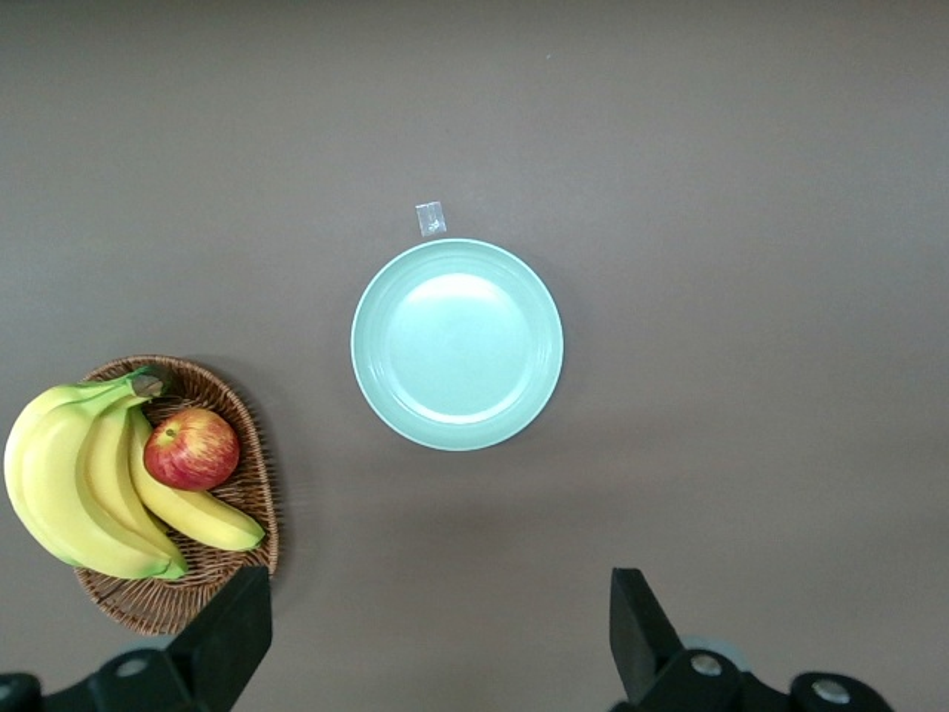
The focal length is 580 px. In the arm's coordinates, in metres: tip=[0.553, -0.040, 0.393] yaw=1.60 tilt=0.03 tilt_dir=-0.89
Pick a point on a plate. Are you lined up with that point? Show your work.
Plate: pixel (455, 344)
Going straight down, the gripper lands at: (480, 382)
Offset right in the image ≈ -0.023 m
Offset up in the image ≈ 0.037 m
Image right, in the arm's axes = (cos(yaw), sin(yaw)) = (cos(1.60), sin(1.60)) = (-0.029, 1.000)
Image up, in the arm's axes = (-sin(yaw), cos(yaw)) = (-1.000, -0.029)
Move = offset right * image right + offset up * image up = -0.023 * (-0.029, 1.000) + 0.037 * (-1.000, -0.029) = (-0.036, -0.024) m
New position = tip + move = (0.553, -0.040) + (-0.036, -0.024) = (0.517, -0.064) m
Length of the move = sqrt((-0.036)^2 + (-0.024)^2) = 0.043 m
Lined up (within 0.02 m)? 0.043 >= 0.02, so no
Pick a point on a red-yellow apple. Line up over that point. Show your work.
Red-yellow apple: pixel (193, 451)
Going straight down, the gripper lands at: (480, 382)
Offset right in the image ≈ -0.249 m
Offset up in the image ≈ -0.047 m
Image right, in the arm's axes = (cos(yaw), sin(yaw)) = (cos(1.60), sin(1.60)) = (-0.029, 1.000)
Image up, in the arm's axes = (-sin(yaw), cos(yaw)) = (-1.000, -0.029)
Move = offset right * image right + offset up * image up = -0.249 * (-0.029, 1.000) + (-0.047) * (-1.000, -0.029) = (0.054, -0.248) m
New position = tip + move = (0.553, -0.040) + (0.054, -0.248) = (0.607, -0.288) m
Length of the move = sqrt(0.054^2 + (-0.248)^2) = 0.254 m
Lined up before moving (within 0.02 m)? 0.254 >= 0.02, so no
